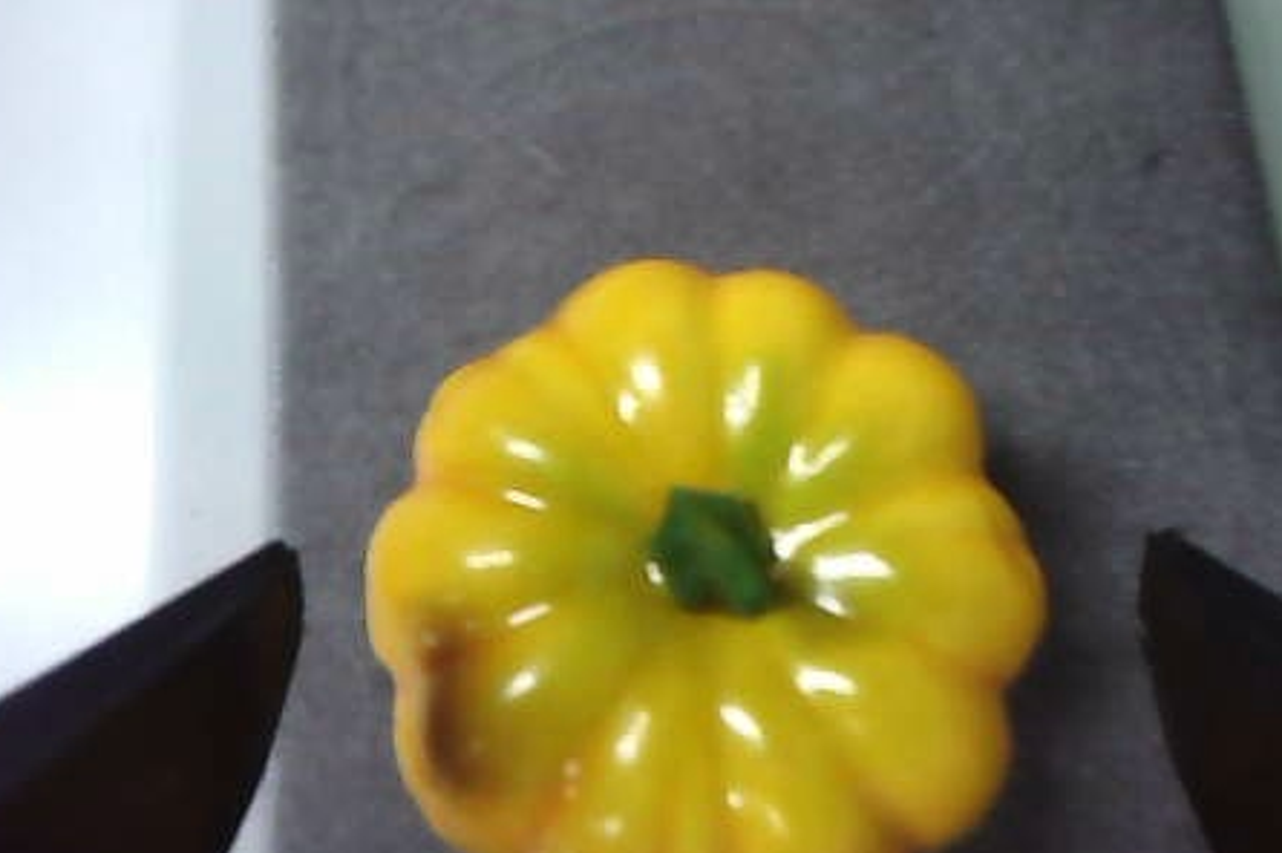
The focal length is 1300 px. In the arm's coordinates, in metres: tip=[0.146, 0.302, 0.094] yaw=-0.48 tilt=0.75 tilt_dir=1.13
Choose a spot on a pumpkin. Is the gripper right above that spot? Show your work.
Pumpkin: at (704, 592)
Spot straight below the gripper: (730, 581)
Offset right in the image ≈ -0.002 m
Offset up in the image ≈ 0.000 m
Image right, in the arm's axes = (cos(yaw), sin(yaw)) = (cos(-0.48), sin(-0.48)) = (0.887, -0.462)
Image up, in the arm's axes = (-sin(yaw), cos(yaw)) = (0.462, 0.887)
Move = offset right × image right + offset up × image up = -0.002 × (0.887, -0.462) + 0.000 × (0.462, 0.887) = (-0.002, 0.001) m
Goal = tip + move = (0.146, 0.302) + (-0.002, 0.001) = (0.144, 0.303) m
Length of the move = √((-0.002)² + 0.001²) = 0.002 m
Lined up (within 0.02 m)? 0.002 < 0.02, so yes
